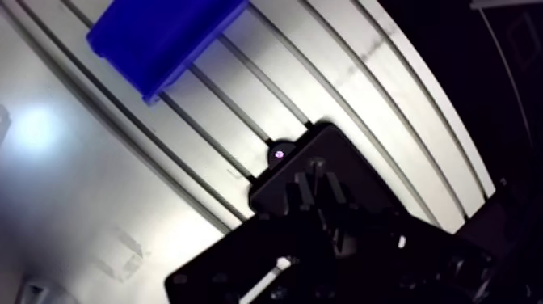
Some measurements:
Quick one: depth of pixel (10,175)? -> roughly 37.4 centimeters
How far is pixel (252,111) from me, looking through this camera? -> roughly 37.2 centimeters
Give the depth of pixel (309,28) relative to the camera. -> roughly 34.2 centimeters
Give the 3D distance separating pixel (347,165) and pixel (10,175). -> roughly 51.1 centimeters
Looking at this photo, what's the depth of pixel (69,153)? -> roughly 36.9 centimeters
Depth estimate for pixel (416,104), please. -> roughly 37.2 centimeters
